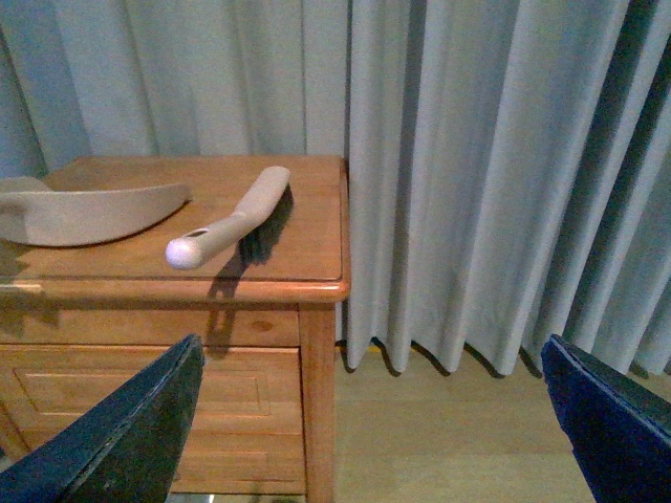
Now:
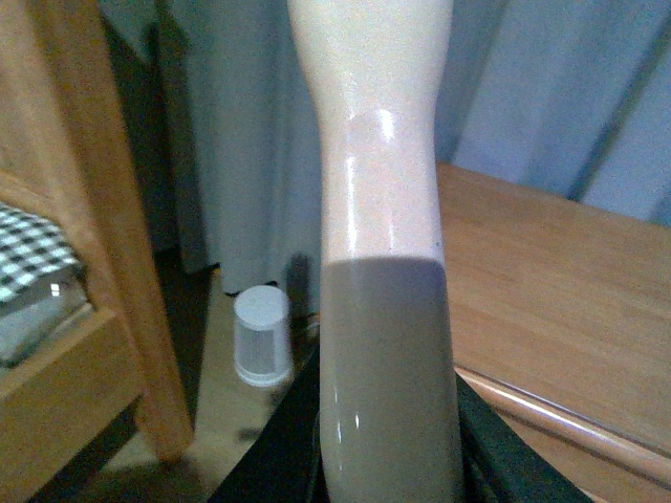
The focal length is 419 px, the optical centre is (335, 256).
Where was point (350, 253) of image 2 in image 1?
out of view
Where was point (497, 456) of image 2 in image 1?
on the gripper
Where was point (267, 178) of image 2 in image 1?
hidden
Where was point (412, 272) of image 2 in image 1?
out of view
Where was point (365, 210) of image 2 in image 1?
out of view
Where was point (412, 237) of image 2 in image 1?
out of view
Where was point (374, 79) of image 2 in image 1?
out of view
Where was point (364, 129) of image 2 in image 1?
out of view
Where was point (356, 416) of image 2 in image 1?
out of view
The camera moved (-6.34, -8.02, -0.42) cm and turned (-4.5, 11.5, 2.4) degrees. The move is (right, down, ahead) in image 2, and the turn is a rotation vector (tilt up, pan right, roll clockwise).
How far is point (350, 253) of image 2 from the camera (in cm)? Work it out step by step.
In image 1: out of view, so can't triangulate
Estimated depth ≈ 7.5 cm
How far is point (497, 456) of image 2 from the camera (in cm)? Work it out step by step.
In image 1: it moves with the camera, so can't triangulate
Estimated depth ≈ 6.4 cm
